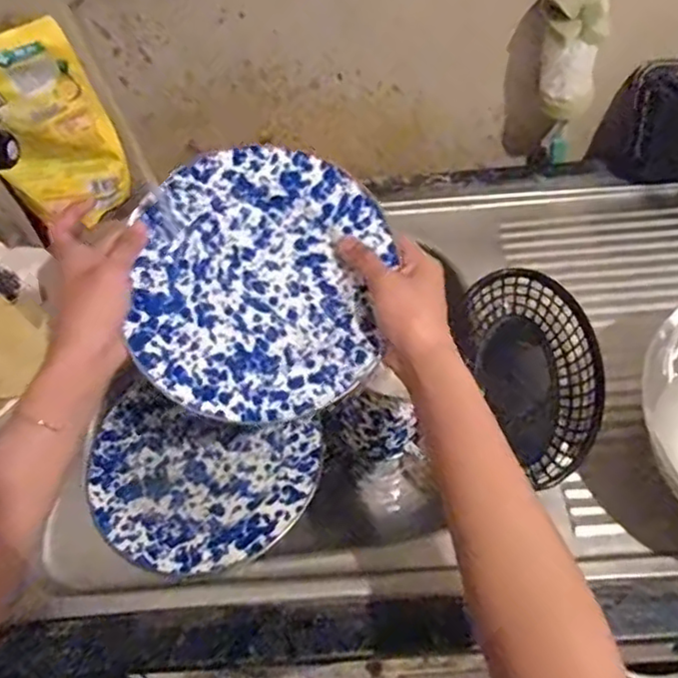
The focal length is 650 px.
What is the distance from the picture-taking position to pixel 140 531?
0.56 meters

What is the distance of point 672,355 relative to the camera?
56.7 centimetres

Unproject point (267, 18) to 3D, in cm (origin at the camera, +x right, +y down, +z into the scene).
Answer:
(-6.9, -30.6, 61.1)

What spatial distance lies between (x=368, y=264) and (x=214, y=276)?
12.1 cm

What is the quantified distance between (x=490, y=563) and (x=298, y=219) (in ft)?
0.93

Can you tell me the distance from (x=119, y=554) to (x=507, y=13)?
1.994 feet

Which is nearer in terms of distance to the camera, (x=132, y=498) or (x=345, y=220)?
(x=345, y=220)

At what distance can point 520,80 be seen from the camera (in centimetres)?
68.9

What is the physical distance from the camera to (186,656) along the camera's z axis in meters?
0.51

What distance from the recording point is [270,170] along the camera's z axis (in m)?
0.51

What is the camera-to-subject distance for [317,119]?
27.82 inches

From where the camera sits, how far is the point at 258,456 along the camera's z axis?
1.969 ft

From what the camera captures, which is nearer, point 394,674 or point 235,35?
point 235,35

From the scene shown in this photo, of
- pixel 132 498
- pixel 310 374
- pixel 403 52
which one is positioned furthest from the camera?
pixel 403 52

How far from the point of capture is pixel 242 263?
0.50 m

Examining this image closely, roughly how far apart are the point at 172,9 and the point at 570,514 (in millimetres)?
579

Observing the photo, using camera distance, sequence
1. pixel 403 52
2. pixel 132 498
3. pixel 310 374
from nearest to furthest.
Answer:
pixel 310 374
pixel 132 498
pixel 403 52

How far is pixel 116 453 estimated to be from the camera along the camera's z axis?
608 millimetres

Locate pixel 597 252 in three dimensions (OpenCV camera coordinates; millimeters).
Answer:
(277, -94, 699)

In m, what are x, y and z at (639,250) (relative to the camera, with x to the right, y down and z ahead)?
(0.320, -0.095, 0.693)

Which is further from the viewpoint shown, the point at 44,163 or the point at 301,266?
the point at 44,163

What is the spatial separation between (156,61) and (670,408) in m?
0.59

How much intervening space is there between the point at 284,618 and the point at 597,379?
13.09 inches
